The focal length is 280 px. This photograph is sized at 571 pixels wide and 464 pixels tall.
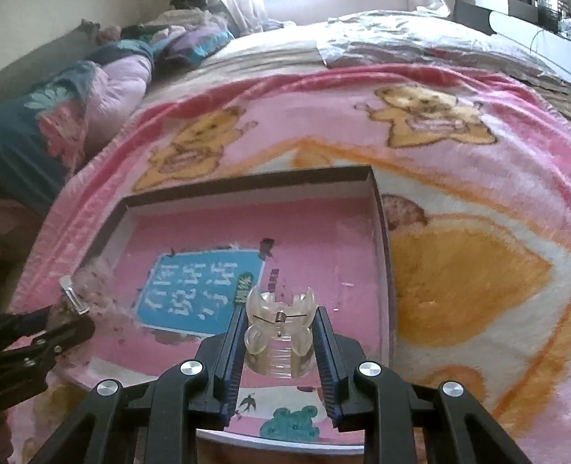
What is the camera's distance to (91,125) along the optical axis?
1.650ft

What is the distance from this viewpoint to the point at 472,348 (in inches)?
5.93

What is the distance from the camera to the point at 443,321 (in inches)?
6.73

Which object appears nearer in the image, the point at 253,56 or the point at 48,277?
the point at 48,277

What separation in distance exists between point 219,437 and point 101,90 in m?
0.714

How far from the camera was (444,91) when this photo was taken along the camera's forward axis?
0.395 m

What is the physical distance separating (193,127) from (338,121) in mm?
273

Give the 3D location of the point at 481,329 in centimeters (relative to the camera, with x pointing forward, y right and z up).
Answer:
(15.7, 14.1, -6.8)

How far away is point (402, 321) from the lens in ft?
0.594

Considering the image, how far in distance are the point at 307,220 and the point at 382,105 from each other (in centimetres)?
26.2

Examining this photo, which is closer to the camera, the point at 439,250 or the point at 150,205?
the point at 439,250

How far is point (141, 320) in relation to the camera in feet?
0.740

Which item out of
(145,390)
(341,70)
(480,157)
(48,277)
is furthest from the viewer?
(341,70)

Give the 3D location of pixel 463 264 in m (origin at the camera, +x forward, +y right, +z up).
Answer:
(0.195, 0.145, -0.024)

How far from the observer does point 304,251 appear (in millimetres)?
240

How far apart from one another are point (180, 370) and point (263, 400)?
11.7cm

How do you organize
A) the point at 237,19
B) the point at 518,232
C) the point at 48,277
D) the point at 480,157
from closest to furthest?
the point at 518,232, the point at 480,157, the point at 48,277, the point at 237,19

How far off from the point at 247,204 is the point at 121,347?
0.630 ft

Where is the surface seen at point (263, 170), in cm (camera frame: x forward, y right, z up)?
(33.7, -2.6, 7.5)

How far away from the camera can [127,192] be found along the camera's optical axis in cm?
39.9

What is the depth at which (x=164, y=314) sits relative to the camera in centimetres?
22.5

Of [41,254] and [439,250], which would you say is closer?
[439,250]

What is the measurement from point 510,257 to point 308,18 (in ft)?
8.749
